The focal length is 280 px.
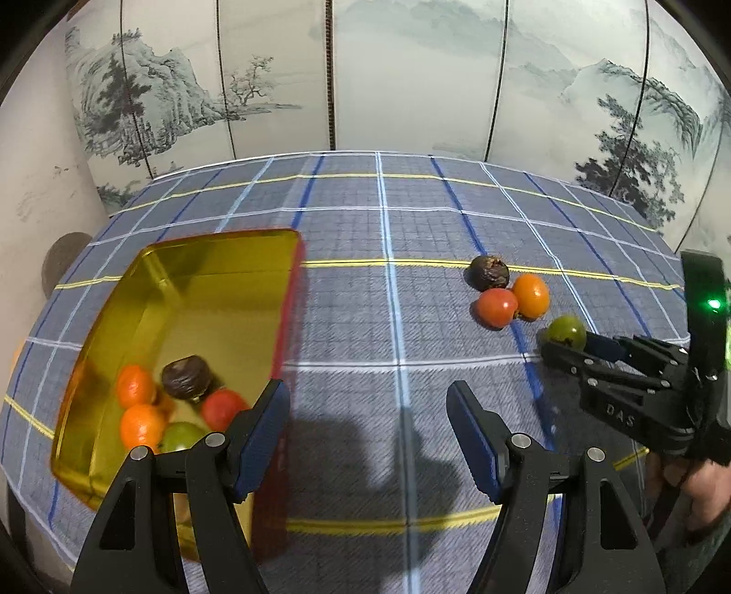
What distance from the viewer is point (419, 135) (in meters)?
0.730

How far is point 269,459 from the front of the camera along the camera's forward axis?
81 millimetres

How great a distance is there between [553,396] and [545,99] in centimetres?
88.4

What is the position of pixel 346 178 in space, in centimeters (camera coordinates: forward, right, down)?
(39.5, -2.9, -19.8)

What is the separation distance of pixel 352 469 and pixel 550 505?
0.136m

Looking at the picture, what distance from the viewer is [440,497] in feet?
0.441

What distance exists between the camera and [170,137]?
32.65 inches

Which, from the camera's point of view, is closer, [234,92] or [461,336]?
[461,336]

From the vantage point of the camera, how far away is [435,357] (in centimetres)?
19.9

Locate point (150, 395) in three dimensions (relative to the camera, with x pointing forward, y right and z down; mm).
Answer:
(151, -154, 62)

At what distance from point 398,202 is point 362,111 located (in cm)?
55.5

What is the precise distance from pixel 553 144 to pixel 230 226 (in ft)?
3.063

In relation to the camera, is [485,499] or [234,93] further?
[234,93]

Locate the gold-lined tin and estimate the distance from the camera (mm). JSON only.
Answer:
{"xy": [196, 292], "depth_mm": 238}

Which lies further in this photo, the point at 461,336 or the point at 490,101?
the point at 490,101

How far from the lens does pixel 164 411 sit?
0.524ft

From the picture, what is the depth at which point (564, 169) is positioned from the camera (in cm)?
67.3

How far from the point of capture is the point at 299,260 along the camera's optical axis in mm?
203
